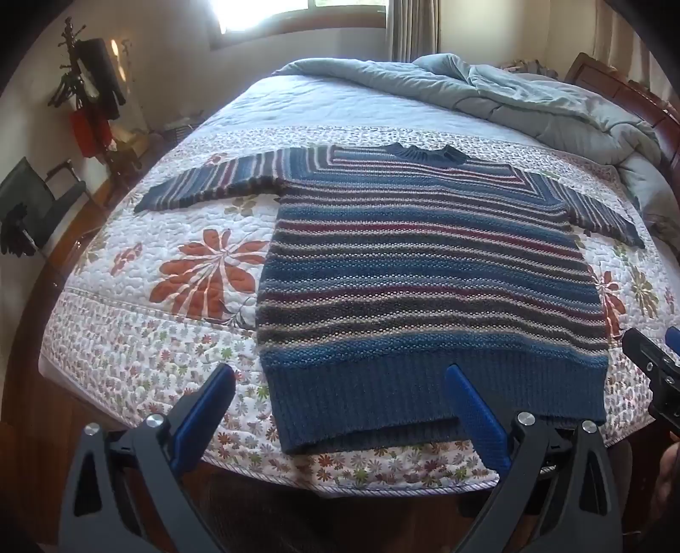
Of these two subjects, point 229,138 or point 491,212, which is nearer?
point 491,212

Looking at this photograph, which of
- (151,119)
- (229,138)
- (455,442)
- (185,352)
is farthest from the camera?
(151,119)

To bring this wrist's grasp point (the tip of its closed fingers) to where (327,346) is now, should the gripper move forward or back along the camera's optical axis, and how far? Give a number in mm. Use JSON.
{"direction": "forward", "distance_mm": 129}

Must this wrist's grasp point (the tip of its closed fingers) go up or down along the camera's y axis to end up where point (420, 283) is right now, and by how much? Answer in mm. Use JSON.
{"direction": "up", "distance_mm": 42}

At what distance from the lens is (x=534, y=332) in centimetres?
25.5

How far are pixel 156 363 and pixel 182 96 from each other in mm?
2510

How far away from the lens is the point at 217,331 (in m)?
0.283

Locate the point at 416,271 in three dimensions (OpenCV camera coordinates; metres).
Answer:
(0.094, -0.022, 0.307)

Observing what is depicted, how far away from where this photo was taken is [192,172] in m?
0.505

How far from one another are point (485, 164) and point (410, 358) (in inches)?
19.46

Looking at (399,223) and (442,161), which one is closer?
(399,223)

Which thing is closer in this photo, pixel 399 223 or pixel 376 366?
pixel 376 366

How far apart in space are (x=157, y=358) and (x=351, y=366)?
23.4cm

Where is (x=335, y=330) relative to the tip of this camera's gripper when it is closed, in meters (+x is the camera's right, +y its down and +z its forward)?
(-0.003, 0.008, 0.138)

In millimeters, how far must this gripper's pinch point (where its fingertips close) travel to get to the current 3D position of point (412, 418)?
136

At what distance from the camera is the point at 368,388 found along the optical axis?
0.234 m

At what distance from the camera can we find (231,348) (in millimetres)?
269

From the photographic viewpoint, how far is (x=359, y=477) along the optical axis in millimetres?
200

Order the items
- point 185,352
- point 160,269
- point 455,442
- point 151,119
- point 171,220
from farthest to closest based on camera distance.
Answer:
point 151,119
point 171,220
point 160,269
point 185,352
point 455,442

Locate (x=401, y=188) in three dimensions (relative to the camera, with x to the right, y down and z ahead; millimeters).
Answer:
(106, -170, 410)

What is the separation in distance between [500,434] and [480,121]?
1.021 metres

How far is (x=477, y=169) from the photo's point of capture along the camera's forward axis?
1.522 ft

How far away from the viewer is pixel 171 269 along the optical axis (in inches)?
13.01

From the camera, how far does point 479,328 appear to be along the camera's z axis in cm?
26.4

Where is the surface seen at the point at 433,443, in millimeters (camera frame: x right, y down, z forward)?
(90, 146, 206)

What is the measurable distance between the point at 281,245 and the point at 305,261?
4.1 cm

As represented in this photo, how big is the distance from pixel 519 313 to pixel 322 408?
0.256 meters
